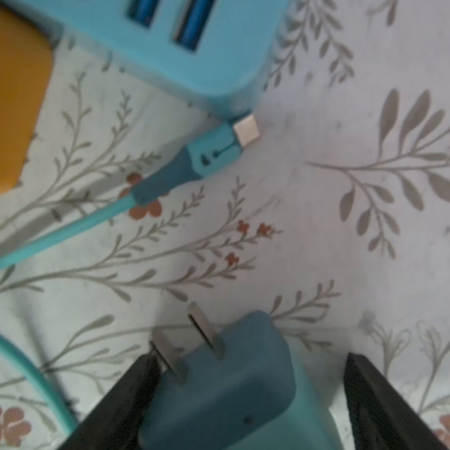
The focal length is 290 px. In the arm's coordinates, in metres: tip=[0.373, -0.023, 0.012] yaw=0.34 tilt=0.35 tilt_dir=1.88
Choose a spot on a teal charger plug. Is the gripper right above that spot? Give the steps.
Teal charger plug: at (236, 407)
Where the gripper would land: (254, 373)
Error right in the picture ~ -0.005 m
Error up in the picture ~ 0.008 m (measured in the arm's xy plane; from this camera angle, the point appears below the landing spot)
Picture right, in the arm's axes = (cos(yaw), sin(yaw)) = (cos(0.34), sin(0.34)) = (0.943, 0.333)
Picture up, in the arm's axes = (-sin(yaw), cos(yaw)) = (-0.333, 0.943)
Move = error right * picture right + error up * picture up = -0.005 * (0.943, 0.333) + 0.008 * (-0.333, 0.943) = (-0.007, 0.006) m
Goal = tip + move = (0.373, -0.023) + (-0.007, 0.006) = (0.366, -0.017) m
Distance to move = sqrt((-0.007)**2 + 0.006**2) = 0.009 m
Lined up (within 0.02 m)? 0.009 < 0.02, so yes
